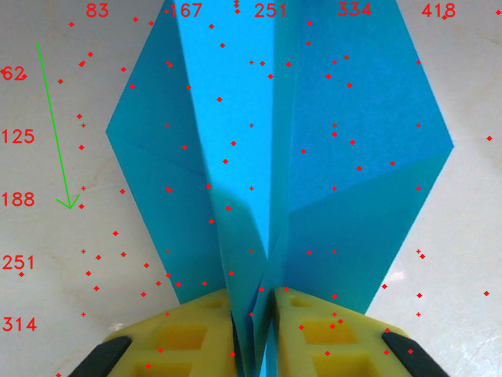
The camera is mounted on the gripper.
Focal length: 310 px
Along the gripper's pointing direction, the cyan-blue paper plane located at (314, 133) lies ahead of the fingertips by 2.3 centimeters.
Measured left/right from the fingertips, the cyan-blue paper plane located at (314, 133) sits 1.7 centimeters to the right.
